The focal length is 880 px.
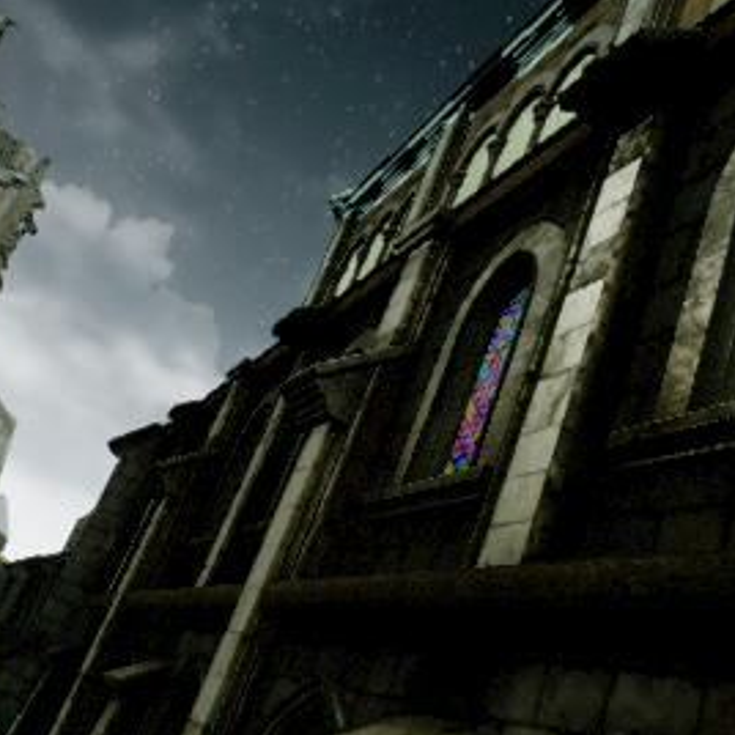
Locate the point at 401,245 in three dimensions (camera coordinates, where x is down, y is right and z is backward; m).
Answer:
(-1.11, 0.25, -8.19)

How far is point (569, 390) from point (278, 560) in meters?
2.72

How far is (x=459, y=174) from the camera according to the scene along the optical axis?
1294 cm

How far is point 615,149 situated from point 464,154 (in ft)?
25.4

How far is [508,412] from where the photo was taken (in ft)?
18.0

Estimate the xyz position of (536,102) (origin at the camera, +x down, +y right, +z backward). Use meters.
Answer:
(-3.46, 2.11, -12.10)

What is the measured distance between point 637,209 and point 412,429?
2.32 m

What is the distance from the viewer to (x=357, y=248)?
1639cm

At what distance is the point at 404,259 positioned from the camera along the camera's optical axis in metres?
8.18

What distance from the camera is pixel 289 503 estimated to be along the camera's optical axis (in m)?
6.72

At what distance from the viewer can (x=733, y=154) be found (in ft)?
16.0

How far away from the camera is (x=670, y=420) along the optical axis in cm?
396

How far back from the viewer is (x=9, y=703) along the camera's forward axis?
13887 millimetres

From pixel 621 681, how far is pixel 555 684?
35 centimetres

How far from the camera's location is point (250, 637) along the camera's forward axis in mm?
6125

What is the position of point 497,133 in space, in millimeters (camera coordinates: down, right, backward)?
(-3160, 1656, -12374)
